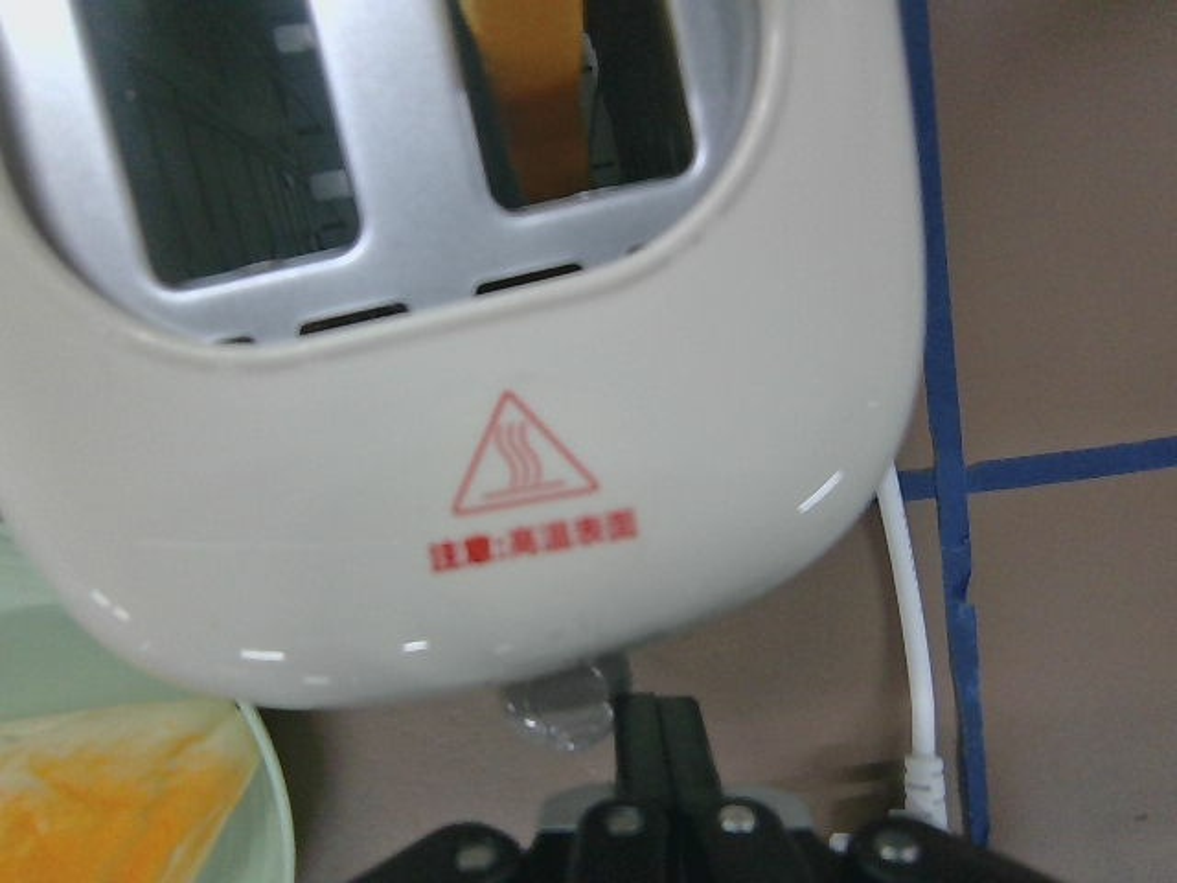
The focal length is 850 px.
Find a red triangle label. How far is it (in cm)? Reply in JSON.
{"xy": [521, 468], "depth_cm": 10.3}
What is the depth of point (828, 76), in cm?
10.1
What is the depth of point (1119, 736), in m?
0.28
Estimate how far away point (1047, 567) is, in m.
0.28
